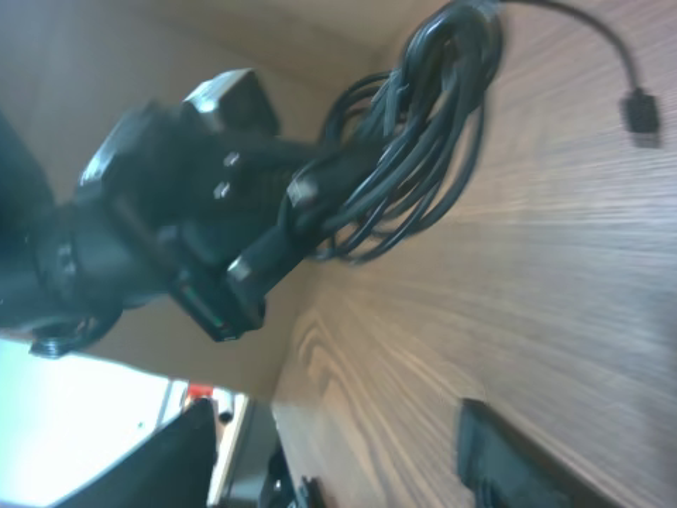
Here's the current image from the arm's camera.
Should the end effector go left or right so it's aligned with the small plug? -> right
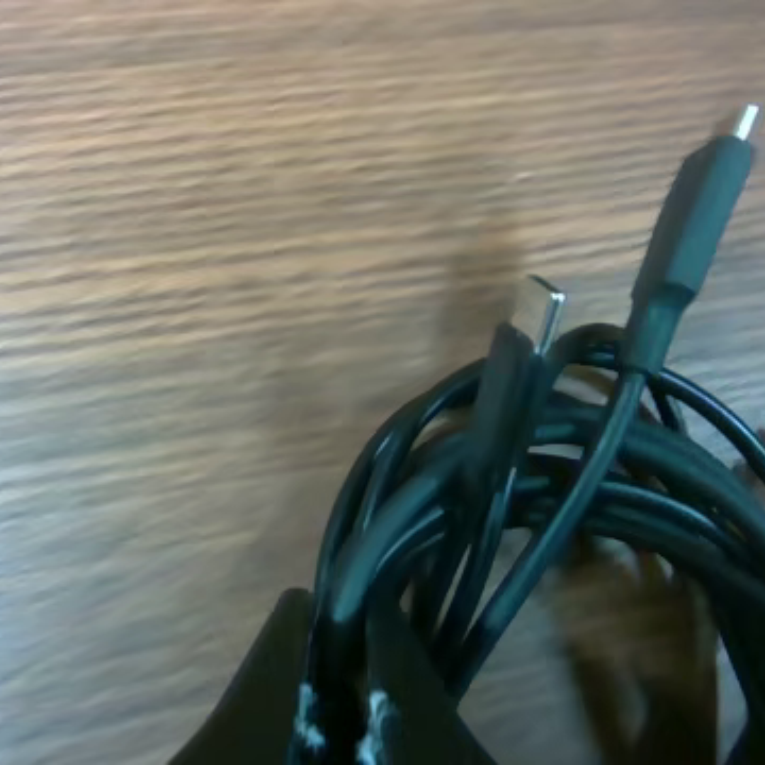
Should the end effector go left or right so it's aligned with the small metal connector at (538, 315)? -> right
